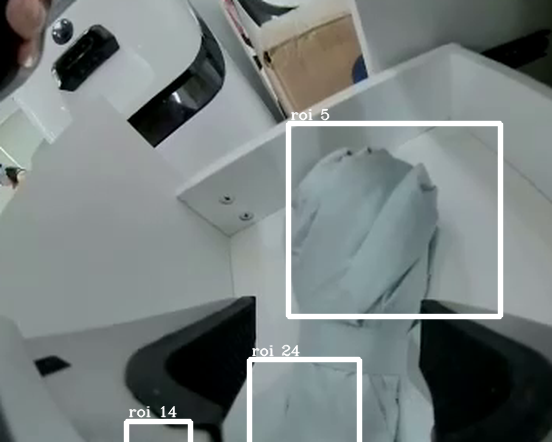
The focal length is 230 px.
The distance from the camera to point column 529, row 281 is 100 mm.
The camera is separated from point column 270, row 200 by 236 mm.
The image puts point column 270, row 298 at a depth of 209 mm.
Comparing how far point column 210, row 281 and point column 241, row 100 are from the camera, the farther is point column 241, row 100.
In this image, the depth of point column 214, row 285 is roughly 214 mm.
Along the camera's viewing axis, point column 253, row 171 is 206 mm out.
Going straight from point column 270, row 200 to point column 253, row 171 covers 41 mm.
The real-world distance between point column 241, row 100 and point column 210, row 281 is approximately 564 mm.
